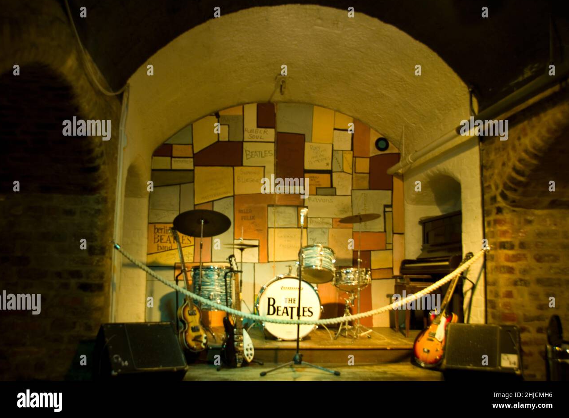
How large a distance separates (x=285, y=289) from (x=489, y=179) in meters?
2.58

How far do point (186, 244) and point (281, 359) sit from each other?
2266 mm

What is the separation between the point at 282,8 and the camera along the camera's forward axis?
457cm

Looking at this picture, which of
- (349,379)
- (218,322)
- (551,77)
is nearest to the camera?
(551,77)

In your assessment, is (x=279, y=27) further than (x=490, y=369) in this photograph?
Yes

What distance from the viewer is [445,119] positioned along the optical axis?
535 cm

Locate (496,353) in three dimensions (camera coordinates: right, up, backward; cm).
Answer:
(174, -119, -362)

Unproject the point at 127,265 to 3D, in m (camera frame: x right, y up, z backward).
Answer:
(-2.12, -0.77, -5.95)

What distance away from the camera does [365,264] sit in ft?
21.6

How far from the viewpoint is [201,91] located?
19.0 ft

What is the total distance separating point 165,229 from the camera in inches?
246

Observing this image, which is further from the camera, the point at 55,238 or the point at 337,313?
the point at 337,313

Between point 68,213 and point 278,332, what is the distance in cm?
266

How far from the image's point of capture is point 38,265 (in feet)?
12.8

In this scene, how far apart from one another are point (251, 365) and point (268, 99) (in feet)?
12.6

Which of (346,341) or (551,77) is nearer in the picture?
(551,77)

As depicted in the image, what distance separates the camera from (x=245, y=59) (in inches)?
214

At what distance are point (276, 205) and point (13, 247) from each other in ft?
11.5

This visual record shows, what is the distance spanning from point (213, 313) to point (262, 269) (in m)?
0.92

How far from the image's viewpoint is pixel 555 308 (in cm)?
426

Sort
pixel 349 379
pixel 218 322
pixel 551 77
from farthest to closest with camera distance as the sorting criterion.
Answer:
pixel 218 322 → pixel 349 379 → pixel 551 77

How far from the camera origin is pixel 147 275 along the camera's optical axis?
19.8 feet

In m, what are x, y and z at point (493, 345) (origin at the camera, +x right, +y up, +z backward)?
(1.75, -1.14, -3.67)
